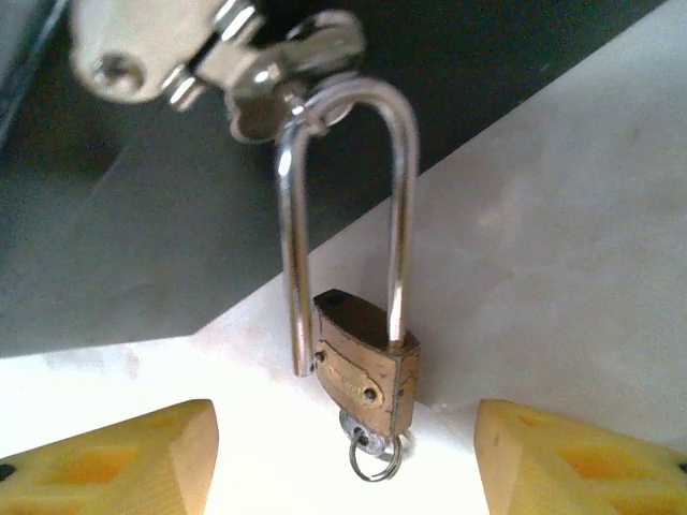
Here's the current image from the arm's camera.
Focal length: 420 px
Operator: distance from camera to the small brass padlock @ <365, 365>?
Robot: about 9.5 centimeters
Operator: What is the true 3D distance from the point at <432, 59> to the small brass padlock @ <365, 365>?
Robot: about 6.3 centimeters
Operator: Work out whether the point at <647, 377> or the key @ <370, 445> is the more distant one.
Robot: the key @ <370, 445>
